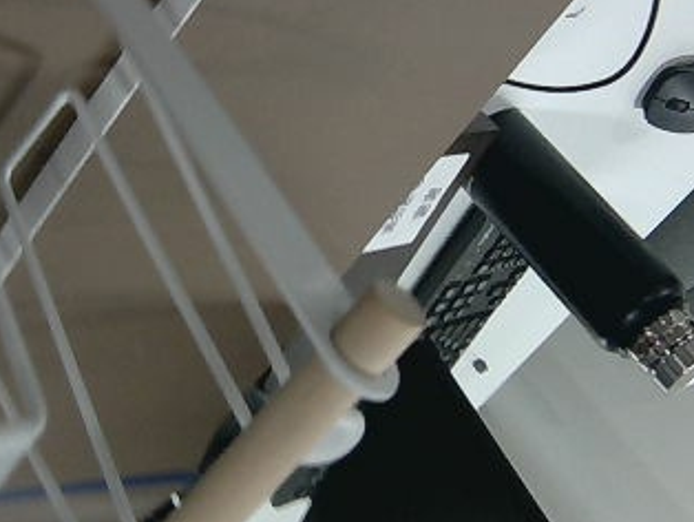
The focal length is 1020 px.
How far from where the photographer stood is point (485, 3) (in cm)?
44.9

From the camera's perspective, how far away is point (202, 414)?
0.600 meters

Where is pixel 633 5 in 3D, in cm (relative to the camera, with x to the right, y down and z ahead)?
(21.2, -18.9, 75.1)

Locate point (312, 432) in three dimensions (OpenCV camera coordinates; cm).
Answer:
(-0.7, 3.4, 20.8)

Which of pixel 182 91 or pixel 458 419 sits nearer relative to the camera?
pixel 182 91

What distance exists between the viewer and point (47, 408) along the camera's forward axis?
0.498m

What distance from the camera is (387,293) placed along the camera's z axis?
0.660 ft

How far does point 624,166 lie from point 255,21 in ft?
2.235

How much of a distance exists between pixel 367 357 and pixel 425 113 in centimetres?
30.9

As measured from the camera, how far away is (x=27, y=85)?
33.0cm

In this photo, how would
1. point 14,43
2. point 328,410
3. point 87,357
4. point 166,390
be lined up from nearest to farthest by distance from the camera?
point 328,410 < point 14,43 < point 87,357 < point 166,390

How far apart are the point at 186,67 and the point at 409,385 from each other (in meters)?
0.408

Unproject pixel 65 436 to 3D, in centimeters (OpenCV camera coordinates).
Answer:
(-14.5, 9.0, 53.0)

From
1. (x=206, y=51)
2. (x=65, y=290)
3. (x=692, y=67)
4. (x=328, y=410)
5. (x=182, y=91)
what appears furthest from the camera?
(x=692, y=67)

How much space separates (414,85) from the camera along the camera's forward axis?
1.532ft

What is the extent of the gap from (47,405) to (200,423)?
0.422 ft

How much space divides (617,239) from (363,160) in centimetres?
27.2

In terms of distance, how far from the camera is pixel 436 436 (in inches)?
24.08

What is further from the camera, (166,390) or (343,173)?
(166,390)

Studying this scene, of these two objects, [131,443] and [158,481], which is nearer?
[131,443]

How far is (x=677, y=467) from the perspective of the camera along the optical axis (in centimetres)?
244.5

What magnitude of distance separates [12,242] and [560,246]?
429mm

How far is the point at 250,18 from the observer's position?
0.370m
